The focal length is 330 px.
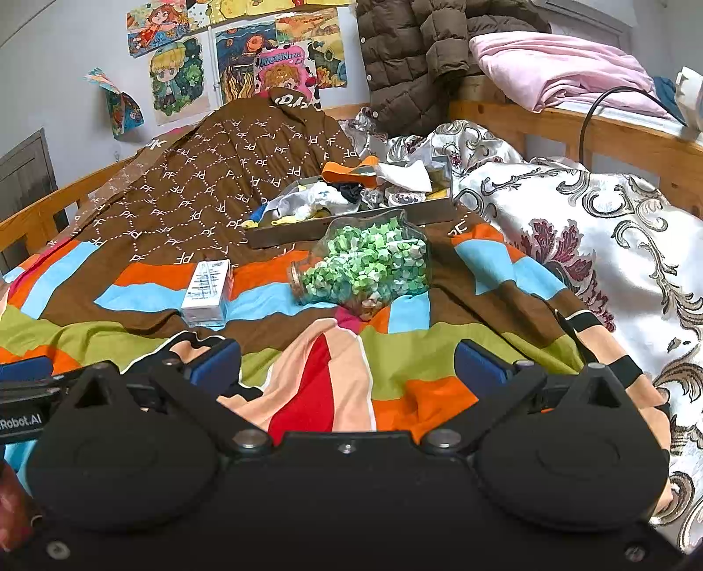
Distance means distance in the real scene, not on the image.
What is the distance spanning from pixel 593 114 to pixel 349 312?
519mm

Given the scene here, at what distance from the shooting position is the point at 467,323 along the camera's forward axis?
416 millimetres

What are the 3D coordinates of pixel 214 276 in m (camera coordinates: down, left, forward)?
(-0.005, 0.230, 0.482)

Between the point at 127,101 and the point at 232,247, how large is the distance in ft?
3.891

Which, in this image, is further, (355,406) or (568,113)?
(568,113)

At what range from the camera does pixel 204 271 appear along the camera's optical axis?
0.495 metres

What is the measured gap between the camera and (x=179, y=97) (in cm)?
114.4

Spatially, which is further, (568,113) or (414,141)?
(414,141)

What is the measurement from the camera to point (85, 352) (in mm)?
292

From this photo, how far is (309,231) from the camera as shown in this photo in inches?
22.99

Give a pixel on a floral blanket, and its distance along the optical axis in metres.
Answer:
(592, 245), 0.309 metres

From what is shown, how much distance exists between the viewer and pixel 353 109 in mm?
1352

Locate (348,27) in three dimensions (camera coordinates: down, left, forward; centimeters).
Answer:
(-116.2, 5.1, 117.0)

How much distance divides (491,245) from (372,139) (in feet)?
2.414

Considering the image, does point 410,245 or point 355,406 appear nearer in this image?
point 355,406

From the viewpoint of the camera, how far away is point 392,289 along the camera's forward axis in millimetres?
471

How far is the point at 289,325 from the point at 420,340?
0.176m

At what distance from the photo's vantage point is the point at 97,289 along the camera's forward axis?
439mm

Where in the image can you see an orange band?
(349, 172)
